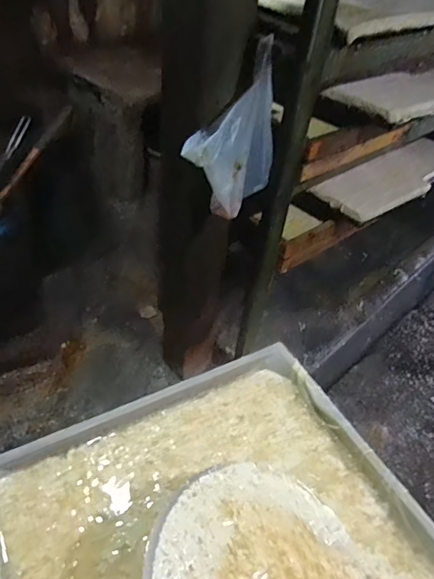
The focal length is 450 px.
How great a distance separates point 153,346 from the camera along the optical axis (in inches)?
74.91

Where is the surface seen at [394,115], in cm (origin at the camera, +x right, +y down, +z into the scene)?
(47.7, -46.9, 120.2)

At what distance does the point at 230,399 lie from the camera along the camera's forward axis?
79.0cm

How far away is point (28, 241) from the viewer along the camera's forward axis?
1956 mm

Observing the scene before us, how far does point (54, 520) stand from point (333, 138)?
1187 millimetres

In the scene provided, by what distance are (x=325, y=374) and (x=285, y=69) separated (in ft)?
4.12

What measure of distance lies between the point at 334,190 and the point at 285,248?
0.40 m

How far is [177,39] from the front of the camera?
1.02 metres

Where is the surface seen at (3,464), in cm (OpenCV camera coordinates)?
(-32.3, 26.5, 67.6)

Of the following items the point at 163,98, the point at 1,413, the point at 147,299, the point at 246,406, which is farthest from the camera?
the point at 147,299

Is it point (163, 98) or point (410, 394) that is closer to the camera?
point (163, 98)

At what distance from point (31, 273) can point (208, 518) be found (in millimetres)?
1655

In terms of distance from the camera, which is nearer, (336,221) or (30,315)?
(336,221)

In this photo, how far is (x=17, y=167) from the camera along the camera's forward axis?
1.66 m

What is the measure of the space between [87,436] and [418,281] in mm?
2154

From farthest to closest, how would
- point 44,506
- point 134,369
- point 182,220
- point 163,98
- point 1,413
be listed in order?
point 134,369 > point 1,413 > point 182,220 > point 163,98 > point 44,506

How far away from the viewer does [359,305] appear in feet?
7.31

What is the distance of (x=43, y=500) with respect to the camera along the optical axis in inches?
25.12

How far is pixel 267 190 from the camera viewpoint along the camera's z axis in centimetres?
126.1

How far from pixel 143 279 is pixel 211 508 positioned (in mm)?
1705

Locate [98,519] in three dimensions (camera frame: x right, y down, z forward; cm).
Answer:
(-16.5, 32.1, 62.5)

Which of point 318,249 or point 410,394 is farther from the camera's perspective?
point 410,394

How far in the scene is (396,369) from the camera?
1.91 meters
